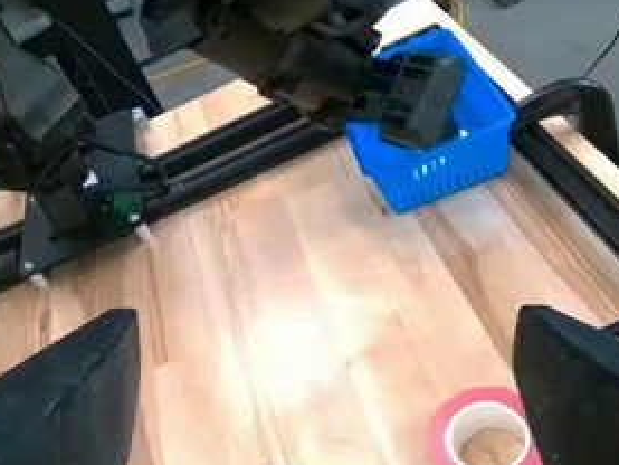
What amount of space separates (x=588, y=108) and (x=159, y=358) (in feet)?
1.233

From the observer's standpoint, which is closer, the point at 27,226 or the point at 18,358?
the point at 18,358

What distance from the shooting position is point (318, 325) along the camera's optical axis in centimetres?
51.4

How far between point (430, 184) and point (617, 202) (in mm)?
130

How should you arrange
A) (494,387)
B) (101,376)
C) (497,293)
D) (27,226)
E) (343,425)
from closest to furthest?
(101,376) < (494,387) < (343,425) < (497,293) < (27,226)

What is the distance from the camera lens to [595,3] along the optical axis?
2236 mm

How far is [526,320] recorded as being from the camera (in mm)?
107

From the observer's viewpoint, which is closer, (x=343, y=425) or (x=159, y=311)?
(x=343, y=425)

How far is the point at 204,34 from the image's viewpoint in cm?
39.7

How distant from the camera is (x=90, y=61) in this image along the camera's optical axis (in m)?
1.101

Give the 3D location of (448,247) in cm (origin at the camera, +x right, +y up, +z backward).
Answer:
(9.9, -1.0, -52.9)

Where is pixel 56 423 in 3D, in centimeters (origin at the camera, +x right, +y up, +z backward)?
(-2.6, -1.9, -7.2)

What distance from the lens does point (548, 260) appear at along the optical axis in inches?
19.35

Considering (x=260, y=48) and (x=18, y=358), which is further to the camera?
(x=18, y=358)

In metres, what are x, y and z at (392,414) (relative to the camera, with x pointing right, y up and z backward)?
(0.049, -0.110, -0.445)

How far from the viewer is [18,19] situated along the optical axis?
1005 millimetres

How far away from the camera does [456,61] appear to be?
0.420 meters

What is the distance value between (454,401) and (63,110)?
0.382m

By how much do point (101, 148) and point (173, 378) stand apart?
27.9 cm

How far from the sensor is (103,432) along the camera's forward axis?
0.086 metres

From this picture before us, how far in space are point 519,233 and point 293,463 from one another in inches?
8.77

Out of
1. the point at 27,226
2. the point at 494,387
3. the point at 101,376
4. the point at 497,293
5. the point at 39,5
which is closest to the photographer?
the point at 101,376

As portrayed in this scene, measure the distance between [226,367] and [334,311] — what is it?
8.6cm
